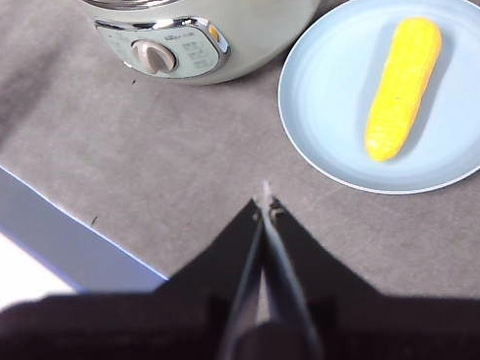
<question>Pushing the plate at (474,99) from its left side in the image, would it travel toward the middle or the edge of the photo?</question>
<answer>the edge</answer>
<question>Would a small pan to the right move the yellow corn at (415,49) closer to the edge of the picture?</question>
<answer>no</answer>
<question>If you kept only the pixel columns with index below width / 2, would the plate at (474,99) still be visible?</question>
<answer>no</answer>
